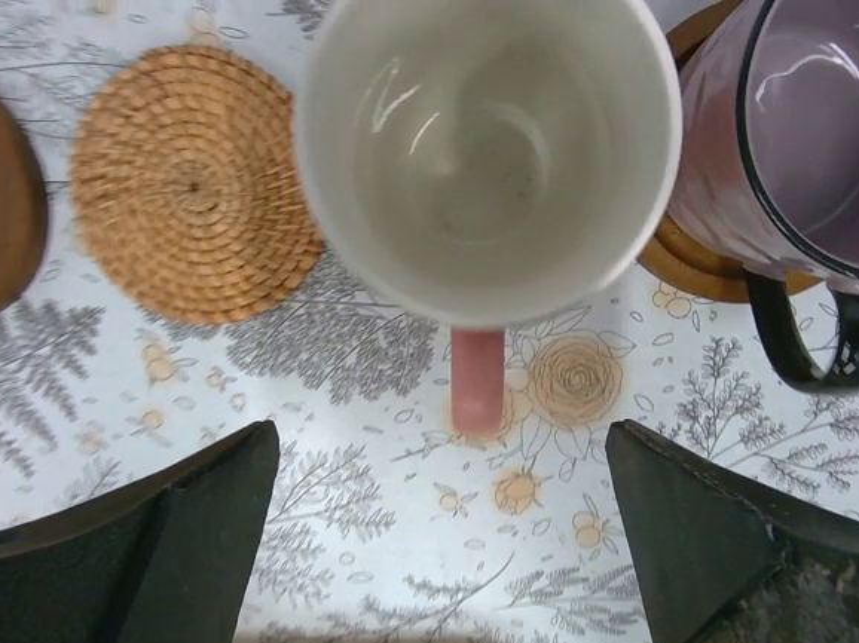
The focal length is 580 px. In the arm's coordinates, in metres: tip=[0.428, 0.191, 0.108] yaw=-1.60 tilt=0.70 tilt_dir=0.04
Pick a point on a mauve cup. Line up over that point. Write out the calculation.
Mauve cup: pixel (798, 170)
Spot straight below the gripper: (443, 430)
Error right in the image ≈ 0.124 m
Error up in the image ≈ 0.077 m
Image right, in the arm's axes = (cos(yaw), sin(yaw)) = (cos(-1.60), sin(-1.60)) = (-0.029, -1.000)
Image up, in the arm's axes = (-sin(yaw), cos(yaw)) = (1.000, -0.029)
Move = error right × image right + error up × image up = 0.124 × (-0.029, -1.000) + 0.077 × (1.000, -0.029) = (0.073, -0.126) m
New position = tip + move = (0.428, 0.191) + (0.073, -0.126) = (0.501, 0.065) m
Distance to move = √(0.073² + (-0.126)²) = 0.146 m
Lined up to begin with (within 0.02 m)? 0.146 ≥ 0.02, so no
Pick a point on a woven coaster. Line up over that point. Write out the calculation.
Woven coaster: pixel (193, 216)
Spot straight below the gripper: (443, 430)
Error right in the image ≈ -0.106 m
Error up in the image ≈ 0.062 m
Image right, in the arm's axes = (cos(yaw), sin(yaw)) = (cos(-1.60), sin(-1.60)) = (-0.029, -1.000)
Image up, in the arm's axes = (-sin(yaw), cos(yaw)) = (1.000, -0.029)
Move = error right × image right + error up × image up = -0.106 × (-0.029, -1.000) + 0.062 × (1.000, -0.029) = (0.065, 0.104) m
New position = tip + move = (0.428, 0.191) + (0.065, 0.104) = (0.493, 0.295) m
Distance to move = √(0.065² + 0.104²) = 0.123 m
Lined up to begin with (within 0.02 m)? 0.123 ≥ 0.02, so no
